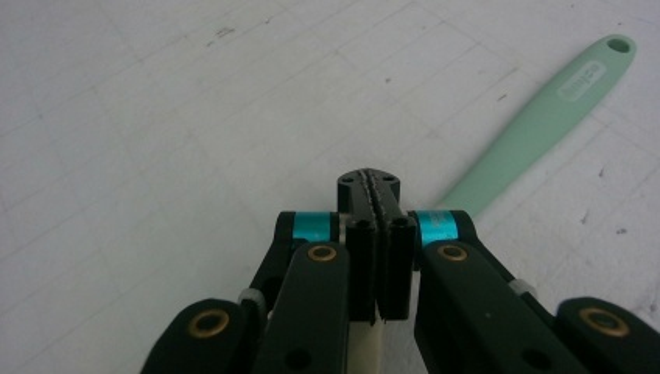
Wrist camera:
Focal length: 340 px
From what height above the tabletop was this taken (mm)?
about 106 millimeters

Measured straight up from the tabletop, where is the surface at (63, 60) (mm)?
about 0 millimeters

